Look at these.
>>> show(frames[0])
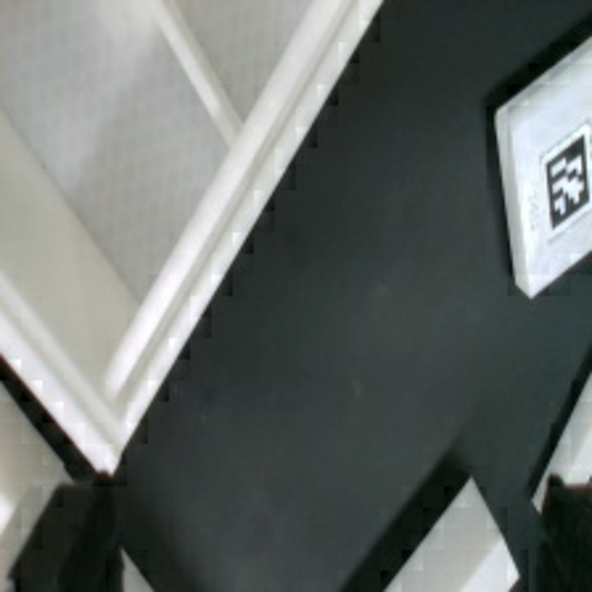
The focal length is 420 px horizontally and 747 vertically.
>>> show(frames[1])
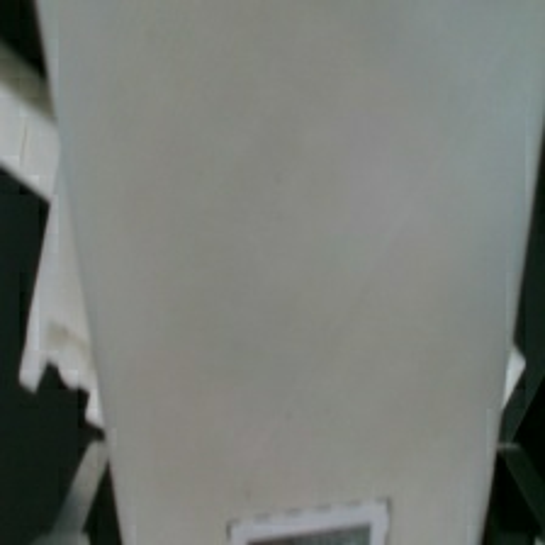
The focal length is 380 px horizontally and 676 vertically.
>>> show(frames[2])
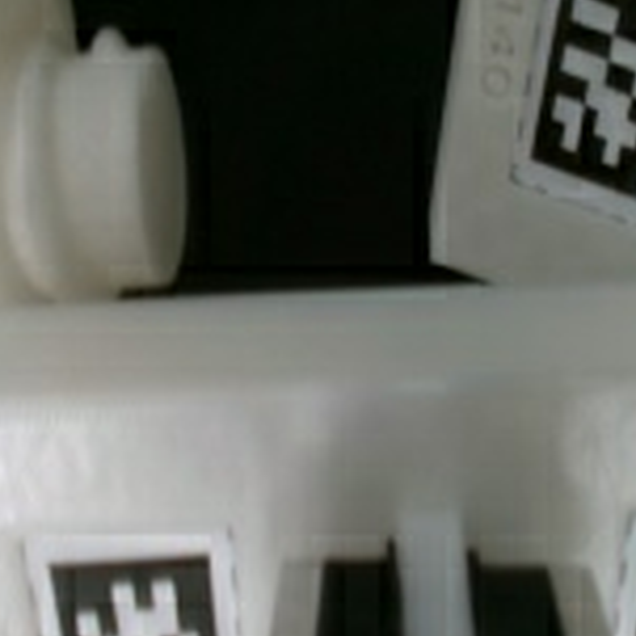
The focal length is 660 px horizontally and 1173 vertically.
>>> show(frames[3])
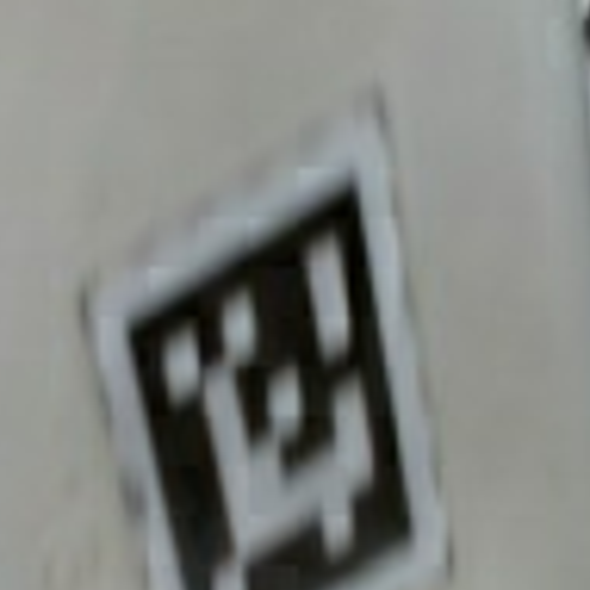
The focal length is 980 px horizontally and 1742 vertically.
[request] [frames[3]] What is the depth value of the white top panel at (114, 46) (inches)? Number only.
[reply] 3.0
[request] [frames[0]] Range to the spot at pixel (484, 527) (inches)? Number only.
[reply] 8.6
